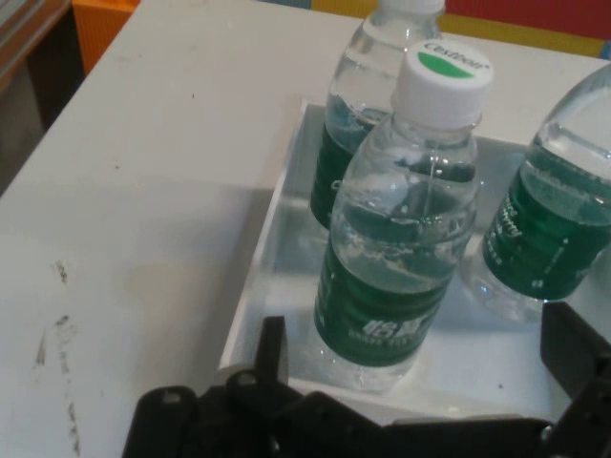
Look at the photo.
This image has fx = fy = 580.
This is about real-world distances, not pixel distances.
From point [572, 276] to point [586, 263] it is 11 millimeters.
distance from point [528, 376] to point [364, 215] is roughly 173 millimeters
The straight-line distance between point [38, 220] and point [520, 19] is 769 millimeters.
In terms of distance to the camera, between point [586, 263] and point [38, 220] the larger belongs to point [38, 220].
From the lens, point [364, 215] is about 231 millimeters away.
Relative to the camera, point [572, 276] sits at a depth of 320 millimeters.
